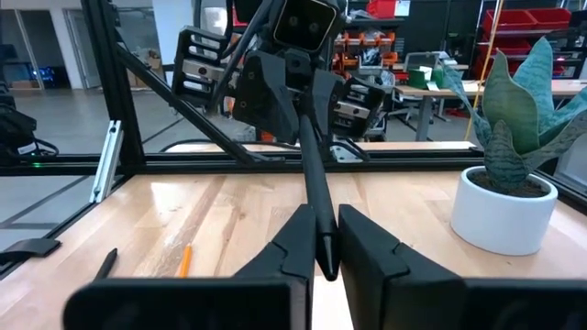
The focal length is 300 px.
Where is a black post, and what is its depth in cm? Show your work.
Pixel: (94, 22)
Edge pixels: (102, 84), (127, 78)
Apparent size = sqrt((127 - 102)^2 + (84 - 78)^2) = 26 px
True size: about 4.2 cm
Distance = focal length * true size / apparent size = 300 * 4.2 / 26 = 48.5 cm
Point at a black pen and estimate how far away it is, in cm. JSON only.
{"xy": [106, 266], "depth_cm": 32.2}
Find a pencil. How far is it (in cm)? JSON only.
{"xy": [186, 259], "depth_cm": 33.7}
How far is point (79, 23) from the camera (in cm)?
478.2
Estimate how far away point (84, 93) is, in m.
5.397
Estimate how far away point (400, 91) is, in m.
2.043
